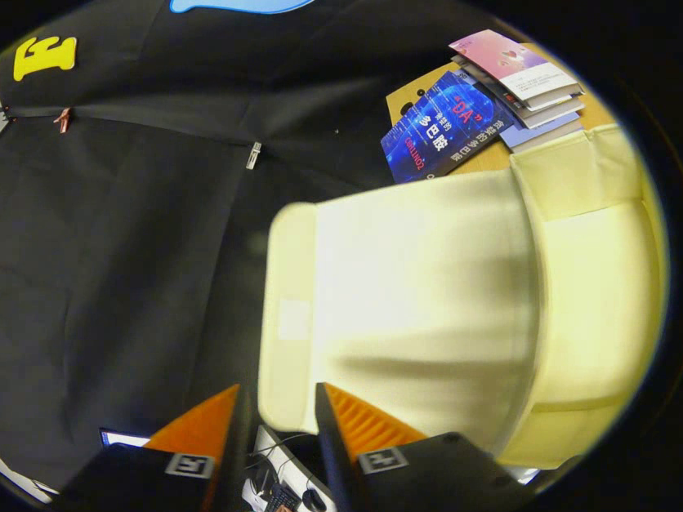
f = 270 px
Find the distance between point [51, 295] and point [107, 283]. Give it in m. roughly 0.196 m
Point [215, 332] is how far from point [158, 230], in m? roughly 0.367 m
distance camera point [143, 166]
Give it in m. roughly 0.596 m
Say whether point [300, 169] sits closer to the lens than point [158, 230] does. no
